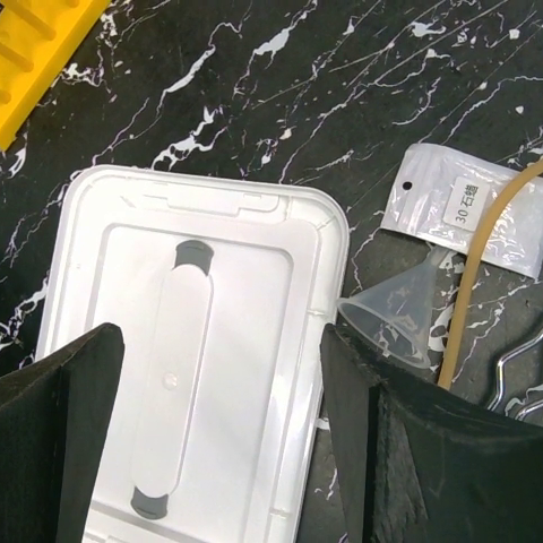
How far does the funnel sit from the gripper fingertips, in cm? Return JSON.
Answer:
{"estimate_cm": 18.6}
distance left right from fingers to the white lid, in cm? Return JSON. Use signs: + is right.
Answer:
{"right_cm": -2.0}
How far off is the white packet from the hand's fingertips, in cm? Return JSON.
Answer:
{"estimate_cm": 21.0}
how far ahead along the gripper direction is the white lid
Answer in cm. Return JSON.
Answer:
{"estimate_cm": 15.3}
